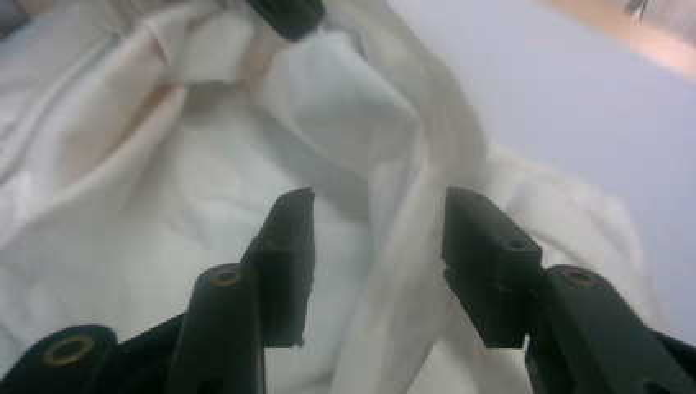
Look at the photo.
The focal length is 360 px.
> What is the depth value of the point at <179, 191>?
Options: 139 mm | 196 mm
196 mm
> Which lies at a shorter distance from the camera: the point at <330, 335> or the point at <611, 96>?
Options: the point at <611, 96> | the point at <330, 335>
the point at <330, 335>
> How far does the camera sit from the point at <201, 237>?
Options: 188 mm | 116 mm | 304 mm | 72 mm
188 mm
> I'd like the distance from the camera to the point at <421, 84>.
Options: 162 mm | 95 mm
162 mm
